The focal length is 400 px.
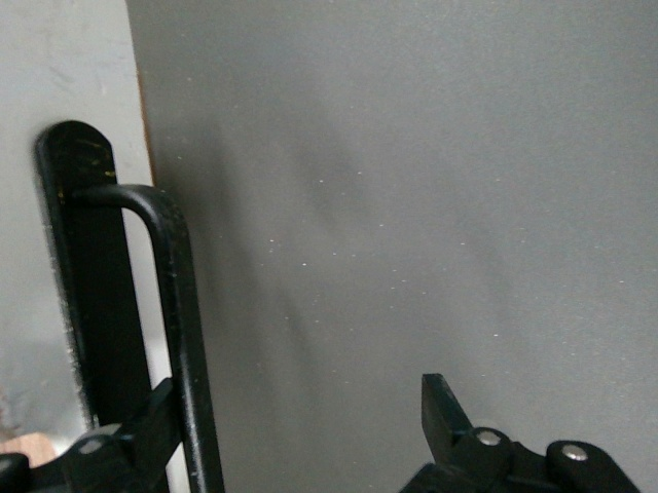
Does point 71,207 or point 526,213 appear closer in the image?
point 71,207

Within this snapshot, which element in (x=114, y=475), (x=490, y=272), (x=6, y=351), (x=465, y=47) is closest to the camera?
(x=114, y=475)

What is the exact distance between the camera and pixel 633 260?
0.241 metres

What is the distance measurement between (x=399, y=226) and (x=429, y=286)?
0.149ft

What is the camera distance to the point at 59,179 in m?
0.138

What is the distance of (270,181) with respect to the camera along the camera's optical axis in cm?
27.8

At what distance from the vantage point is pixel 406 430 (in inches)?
11.56

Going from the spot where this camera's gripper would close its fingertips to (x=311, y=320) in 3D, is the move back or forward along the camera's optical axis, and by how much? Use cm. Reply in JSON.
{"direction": "forward", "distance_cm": 12.8}

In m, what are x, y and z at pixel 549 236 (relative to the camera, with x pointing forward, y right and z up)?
(0.248, 0.136, 0.009)

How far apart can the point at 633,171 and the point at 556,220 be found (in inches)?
1.93

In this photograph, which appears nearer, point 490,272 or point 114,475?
point 114,475

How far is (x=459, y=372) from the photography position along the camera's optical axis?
27.7 centimetres

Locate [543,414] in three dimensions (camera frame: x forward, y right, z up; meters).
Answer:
(0.270, 0.145, -0.112)

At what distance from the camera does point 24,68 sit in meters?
0.133

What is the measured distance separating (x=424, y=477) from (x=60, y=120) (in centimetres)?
16.2

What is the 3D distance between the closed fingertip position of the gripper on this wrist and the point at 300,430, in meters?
0.169

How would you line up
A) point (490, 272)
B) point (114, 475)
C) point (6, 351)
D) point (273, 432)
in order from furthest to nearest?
point (273, 432) > point (490, 272) > point (6, 351) > point (114, 475)

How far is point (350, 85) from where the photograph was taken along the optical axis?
0.836ft

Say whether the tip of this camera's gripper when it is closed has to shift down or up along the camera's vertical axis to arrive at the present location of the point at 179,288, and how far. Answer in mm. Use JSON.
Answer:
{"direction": "up", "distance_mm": 50}

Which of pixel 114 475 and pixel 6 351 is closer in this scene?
pixel 114 475

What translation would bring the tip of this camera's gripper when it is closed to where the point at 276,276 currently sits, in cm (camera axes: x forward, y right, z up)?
(12.7, -3.1, 4.3)

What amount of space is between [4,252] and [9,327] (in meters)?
0.024

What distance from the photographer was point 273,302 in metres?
0.295

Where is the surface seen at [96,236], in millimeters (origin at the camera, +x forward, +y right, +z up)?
(150, -90, 5)

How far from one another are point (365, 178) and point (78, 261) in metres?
0.174

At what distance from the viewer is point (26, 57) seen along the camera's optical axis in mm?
134

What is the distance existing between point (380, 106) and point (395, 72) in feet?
0.072
